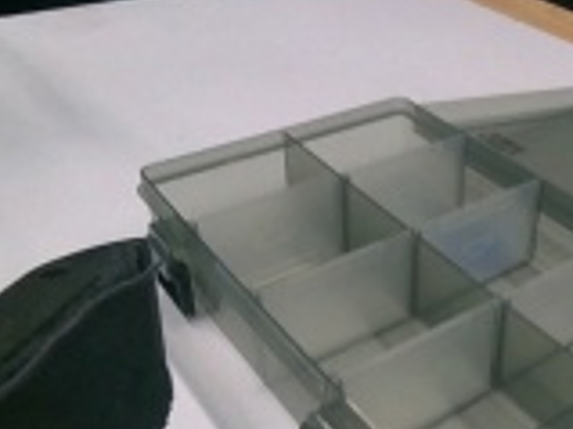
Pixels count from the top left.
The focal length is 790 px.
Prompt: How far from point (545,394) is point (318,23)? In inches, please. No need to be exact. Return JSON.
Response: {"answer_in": 16}

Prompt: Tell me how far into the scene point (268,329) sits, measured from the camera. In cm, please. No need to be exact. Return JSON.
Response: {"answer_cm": 25}

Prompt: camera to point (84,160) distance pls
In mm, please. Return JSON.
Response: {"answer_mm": 430}

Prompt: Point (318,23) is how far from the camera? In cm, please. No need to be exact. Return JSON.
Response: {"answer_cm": 59}

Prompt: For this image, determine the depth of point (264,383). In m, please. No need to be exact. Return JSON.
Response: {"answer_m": 0.28}

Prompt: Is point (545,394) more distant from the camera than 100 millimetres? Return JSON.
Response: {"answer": true}

